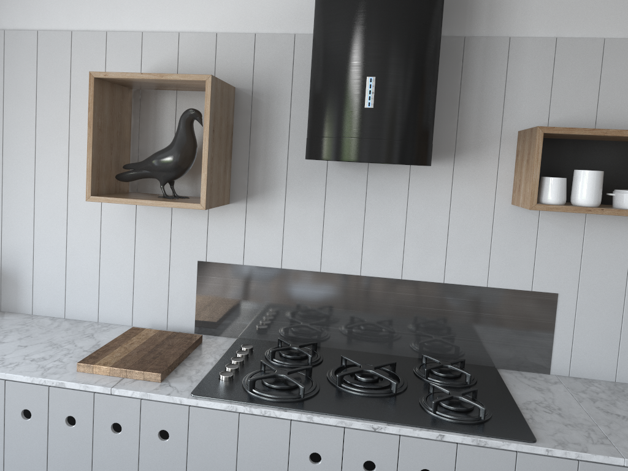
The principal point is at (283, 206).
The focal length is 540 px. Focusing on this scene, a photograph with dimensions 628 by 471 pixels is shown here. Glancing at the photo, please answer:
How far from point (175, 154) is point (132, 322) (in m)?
0.76

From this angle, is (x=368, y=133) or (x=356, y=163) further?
(x=356, y=163)

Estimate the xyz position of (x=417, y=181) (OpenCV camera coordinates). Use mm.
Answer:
(495, -91, 1993)

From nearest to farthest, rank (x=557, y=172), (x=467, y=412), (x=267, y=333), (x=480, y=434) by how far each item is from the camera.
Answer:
(x=480, y=434), (x=467, y=412), (x=557, y=172), (x=267, y=333)

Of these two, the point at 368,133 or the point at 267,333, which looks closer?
the point at 368,133

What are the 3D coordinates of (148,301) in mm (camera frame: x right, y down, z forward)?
(-548, 389, 2219)

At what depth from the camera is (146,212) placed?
2193mm

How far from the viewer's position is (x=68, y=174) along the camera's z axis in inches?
88.3

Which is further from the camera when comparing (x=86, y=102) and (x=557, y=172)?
(x=86, y=102)

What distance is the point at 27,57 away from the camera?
88.1 inches

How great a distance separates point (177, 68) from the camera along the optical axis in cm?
213

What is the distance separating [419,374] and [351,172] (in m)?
0.76

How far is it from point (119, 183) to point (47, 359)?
0.69 m

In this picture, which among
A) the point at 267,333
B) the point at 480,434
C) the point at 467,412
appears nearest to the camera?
the point at 480,434

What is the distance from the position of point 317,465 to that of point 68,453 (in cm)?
78

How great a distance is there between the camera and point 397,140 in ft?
5.27

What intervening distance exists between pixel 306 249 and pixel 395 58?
816mm

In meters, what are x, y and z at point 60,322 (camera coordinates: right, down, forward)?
(-0.92, 0.48, 2.24)

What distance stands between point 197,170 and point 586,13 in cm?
150

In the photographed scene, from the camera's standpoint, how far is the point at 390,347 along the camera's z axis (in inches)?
80.8

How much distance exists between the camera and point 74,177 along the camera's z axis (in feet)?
7.35

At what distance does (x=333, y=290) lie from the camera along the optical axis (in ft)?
6.81

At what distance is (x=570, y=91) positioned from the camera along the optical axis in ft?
6.16
